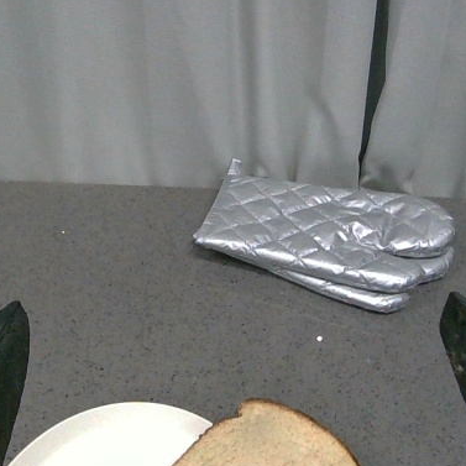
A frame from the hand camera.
> If I wanted my jaws lined up with the bread, how far would I slide sideways (cm)? No need to be exact.
Maybe 4 centimetres right.
> how far do I still have to push forward to be even with the plate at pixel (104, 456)
Measure in cm. No need to be exact.
The plate is 14 centimetres ahead.
> Does reaching the plate mean moving the hand left or right?
Should be left.
> in gripper frame, up/down to the bread (cm)? No need to be exact.
Jog 22 centimetres down.
> What's the approach-axis offset to the bread from the fingertips (cm)? No need to be exact.
12 centimetres forward.
